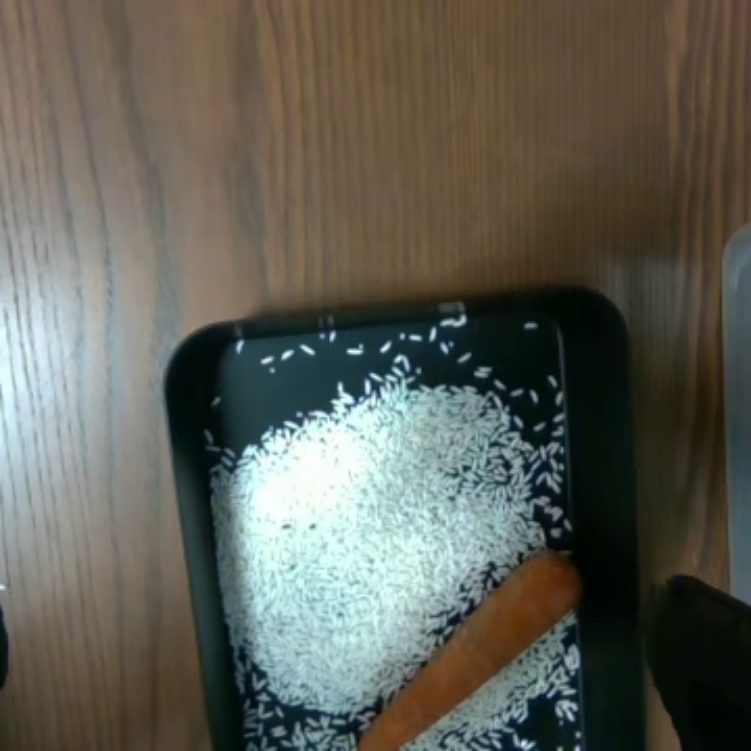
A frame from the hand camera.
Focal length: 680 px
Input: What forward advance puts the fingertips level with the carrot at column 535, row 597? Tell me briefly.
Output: About 15.6 centimetres.
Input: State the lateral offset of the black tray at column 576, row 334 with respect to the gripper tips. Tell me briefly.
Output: About 11.5 centimetres right, I think.
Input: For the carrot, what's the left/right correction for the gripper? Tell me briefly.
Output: 9.6 centimetres right, roughly.
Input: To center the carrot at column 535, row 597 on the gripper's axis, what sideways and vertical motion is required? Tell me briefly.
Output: Move the gripper 9.6 centimetres right and 14.8 centimetres down.
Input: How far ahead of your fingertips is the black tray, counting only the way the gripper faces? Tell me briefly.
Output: Around 21.0 centimetres to go.
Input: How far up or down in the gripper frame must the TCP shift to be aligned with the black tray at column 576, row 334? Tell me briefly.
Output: It's 4.4 centimetres down.
